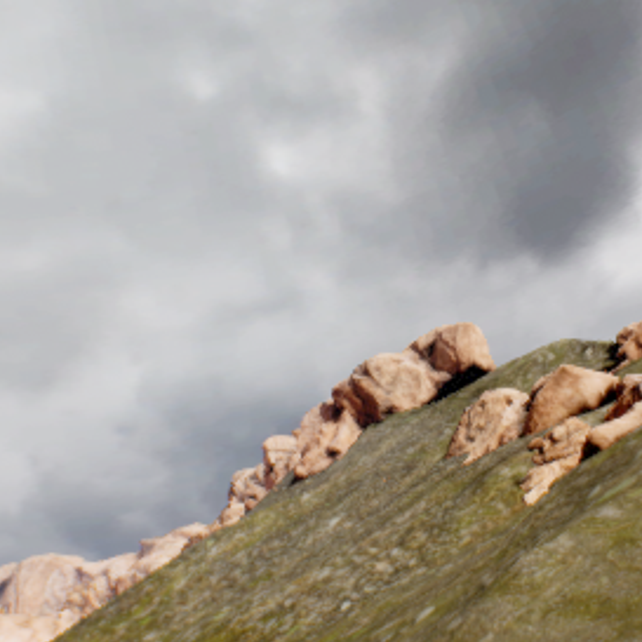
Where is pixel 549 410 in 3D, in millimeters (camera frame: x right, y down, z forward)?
(20873, 8121, 65957)

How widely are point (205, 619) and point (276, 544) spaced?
49.9 feet

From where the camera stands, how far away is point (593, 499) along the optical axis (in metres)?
24.2

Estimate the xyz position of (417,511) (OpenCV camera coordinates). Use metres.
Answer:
(8.15, 15.00, 60.45)

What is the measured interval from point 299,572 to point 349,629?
104 feet

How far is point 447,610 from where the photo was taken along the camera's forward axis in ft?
80.9

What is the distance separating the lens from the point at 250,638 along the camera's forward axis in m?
49.0

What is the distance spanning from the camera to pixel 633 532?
1741 centimetres

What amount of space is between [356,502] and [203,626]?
21.4 meters

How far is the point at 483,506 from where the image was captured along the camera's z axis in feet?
168

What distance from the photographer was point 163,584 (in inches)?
3290

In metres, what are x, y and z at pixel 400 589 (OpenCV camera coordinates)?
(4.63, 14.13, 40.97)

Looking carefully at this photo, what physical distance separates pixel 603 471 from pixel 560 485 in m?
3.37

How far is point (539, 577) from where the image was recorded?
17.1m

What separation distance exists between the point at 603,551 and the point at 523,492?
115ft

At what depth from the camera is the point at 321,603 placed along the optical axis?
49.4 meters

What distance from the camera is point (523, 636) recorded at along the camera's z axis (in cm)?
1480
